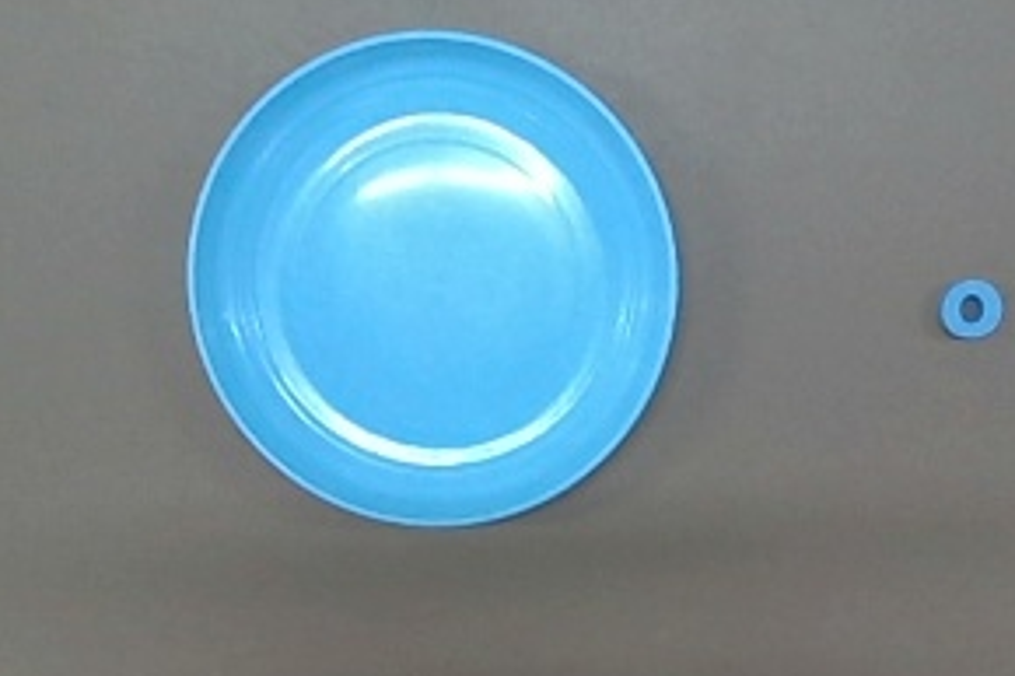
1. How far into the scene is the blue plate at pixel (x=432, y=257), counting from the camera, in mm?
563 mm
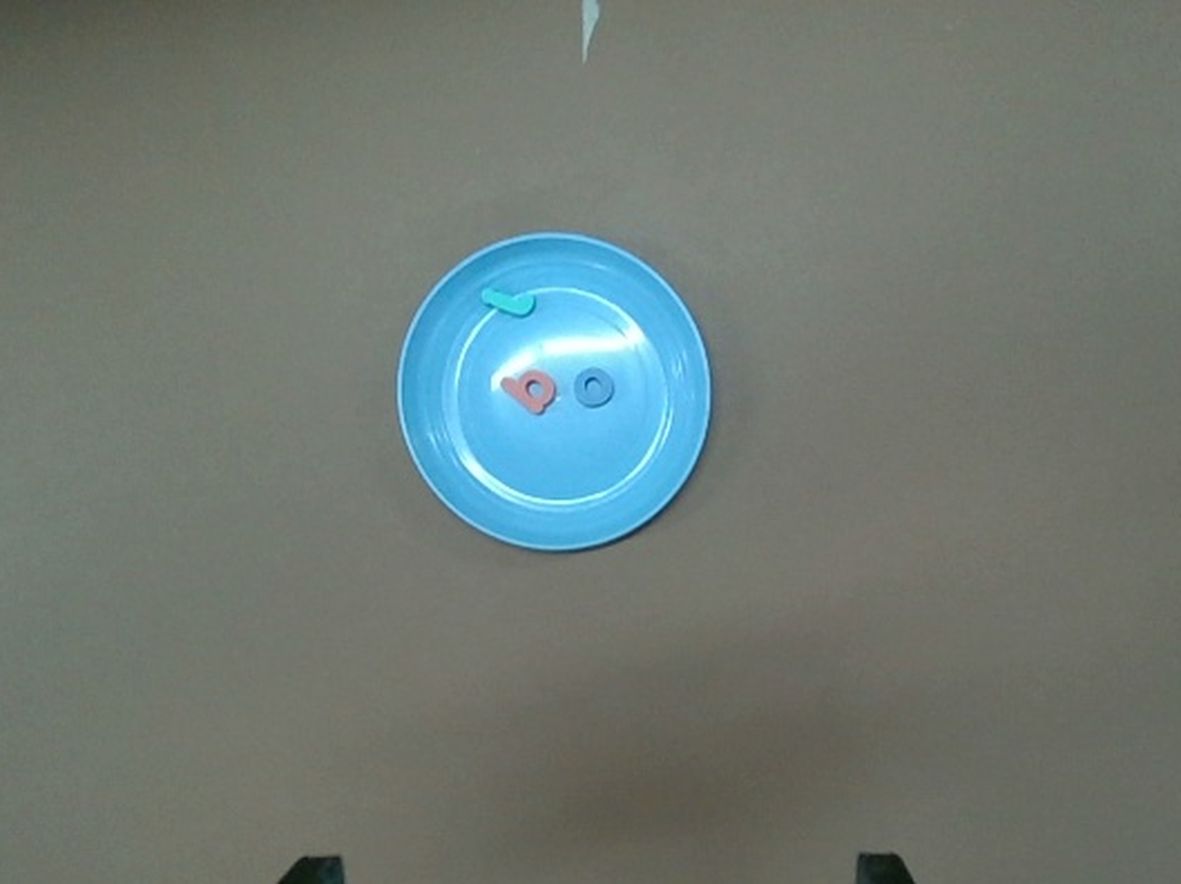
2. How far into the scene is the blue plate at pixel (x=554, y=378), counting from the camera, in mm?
564 mm
